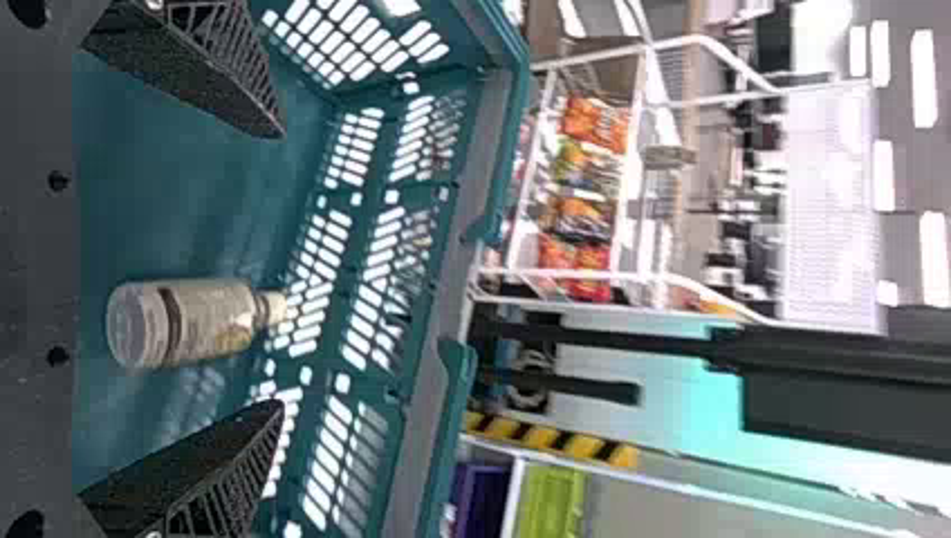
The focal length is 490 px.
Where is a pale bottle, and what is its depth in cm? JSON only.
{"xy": [207, 323], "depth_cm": 38.2}
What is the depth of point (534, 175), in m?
1.43
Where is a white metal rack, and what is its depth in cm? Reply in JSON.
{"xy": [539, 272], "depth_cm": 120.4}
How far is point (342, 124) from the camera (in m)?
0.53
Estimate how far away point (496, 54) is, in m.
0.41
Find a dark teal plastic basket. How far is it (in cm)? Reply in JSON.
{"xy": [178, 211], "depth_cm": 41.0}
